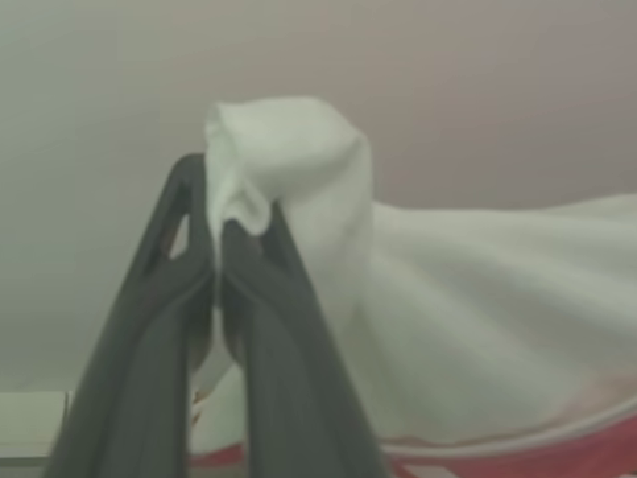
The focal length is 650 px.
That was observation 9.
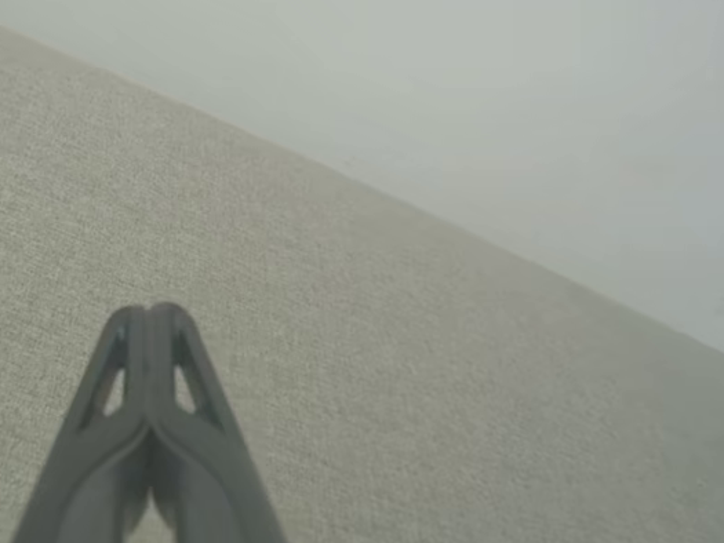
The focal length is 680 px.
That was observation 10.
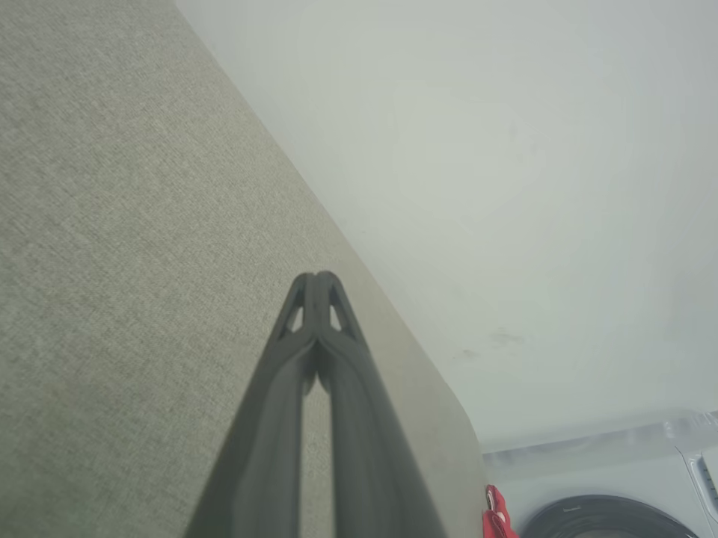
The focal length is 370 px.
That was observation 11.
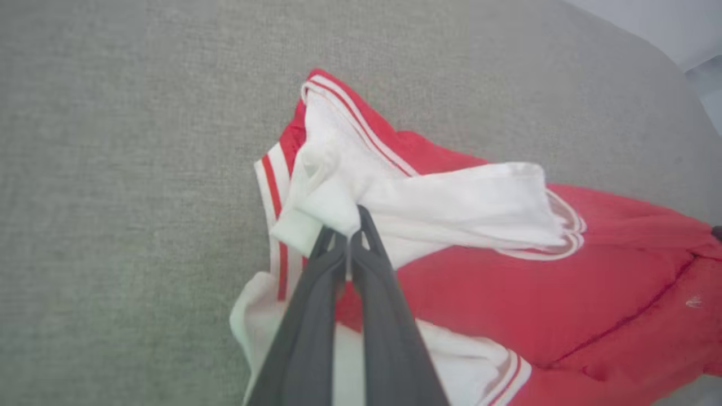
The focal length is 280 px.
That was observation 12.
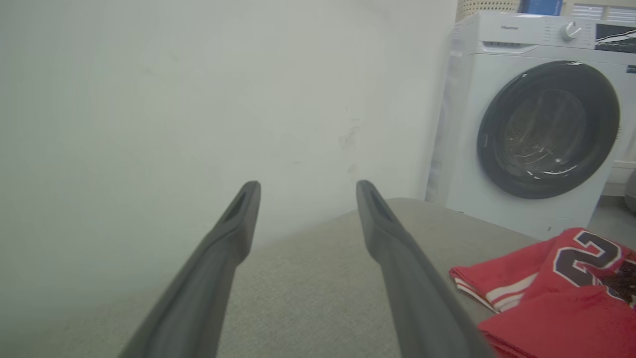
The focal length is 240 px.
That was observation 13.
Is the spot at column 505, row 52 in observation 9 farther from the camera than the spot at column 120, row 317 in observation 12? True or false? True.
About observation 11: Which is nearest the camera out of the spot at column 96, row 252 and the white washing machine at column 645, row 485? The spot at column 96, row 252.
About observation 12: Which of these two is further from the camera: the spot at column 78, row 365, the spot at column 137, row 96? The spot at column 137, row 96.
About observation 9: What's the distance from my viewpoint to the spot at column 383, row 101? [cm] About 30.1 cm.
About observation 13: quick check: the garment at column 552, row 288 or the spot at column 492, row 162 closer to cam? The garment at column 552, row 288.
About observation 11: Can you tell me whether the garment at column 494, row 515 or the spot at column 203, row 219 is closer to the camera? The spot at column 203, row 219.
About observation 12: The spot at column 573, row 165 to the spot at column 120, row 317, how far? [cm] About 29.8 cm.
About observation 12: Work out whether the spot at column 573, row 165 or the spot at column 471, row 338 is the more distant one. The spot at column 573, row 165.
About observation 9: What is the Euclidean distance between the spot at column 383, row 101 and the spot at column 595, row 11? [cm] About 9.8 cm.
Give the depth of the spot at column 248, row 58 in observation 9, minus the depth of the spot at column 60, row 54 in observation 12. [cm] 14.6 cm.
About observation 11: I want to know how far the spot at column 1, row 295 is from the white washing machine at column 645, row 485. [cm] About 136.4 cm.
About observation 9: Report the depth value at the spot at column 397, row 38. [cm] About 28.3 cm.
